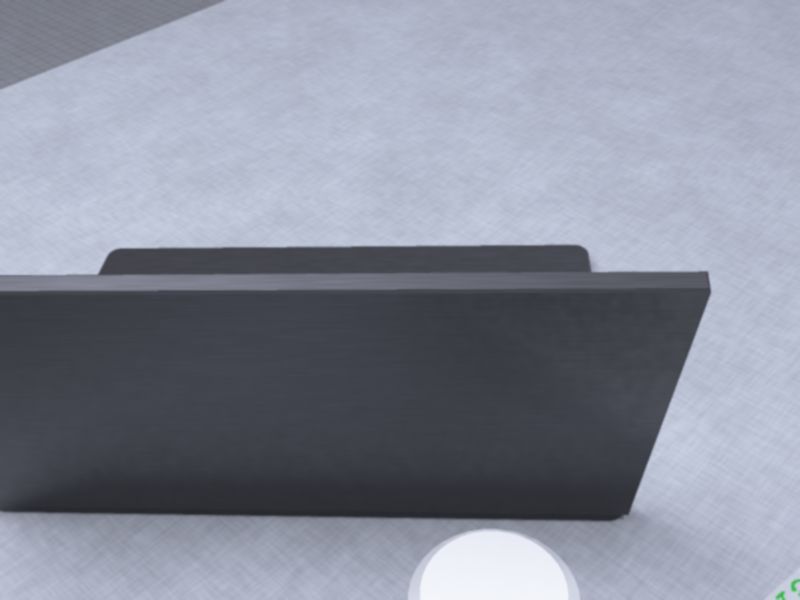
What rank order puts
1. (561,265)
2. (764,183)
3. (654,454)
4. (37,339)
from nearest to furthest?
(37,339) → (654,454) → (561,265) → (764,183)

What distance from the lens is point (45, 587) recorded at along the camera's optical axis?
46.5cm

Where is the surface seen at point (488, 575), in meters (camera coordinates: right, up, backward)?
(0.027, -0.085, -0.300)

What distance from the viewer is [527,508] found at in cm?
46.9

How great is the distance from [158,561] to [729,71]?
2.112 feet

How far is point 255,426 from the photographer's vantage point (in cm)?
40.1

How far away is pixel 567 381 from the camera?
1.170ft

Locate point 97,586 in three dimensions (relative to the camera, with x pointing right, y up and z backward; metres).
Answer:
(-0.145, -0.138, -0.464)

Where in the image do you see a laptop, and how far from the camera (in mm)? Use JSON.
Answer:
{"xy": [340, 382], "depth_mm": 365}

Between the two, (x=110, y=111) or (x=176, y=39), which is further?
(x=176, y=39)

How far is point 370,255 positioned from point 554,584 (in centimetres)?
37.2

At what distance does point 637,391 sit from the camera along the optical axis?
36.1cm

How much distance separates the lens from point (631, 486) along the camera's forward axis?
44.0cm

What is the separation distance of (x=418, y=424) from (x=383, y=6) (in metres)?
0.707

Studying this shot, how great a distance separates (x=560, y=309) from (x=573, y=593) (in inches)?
3.49

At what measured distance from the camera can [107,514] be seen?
498mm

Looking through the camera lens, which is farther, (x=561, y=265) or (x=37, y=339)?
(x=561, y=265)

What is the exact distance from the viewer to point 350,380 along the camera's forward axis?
363 millimetres
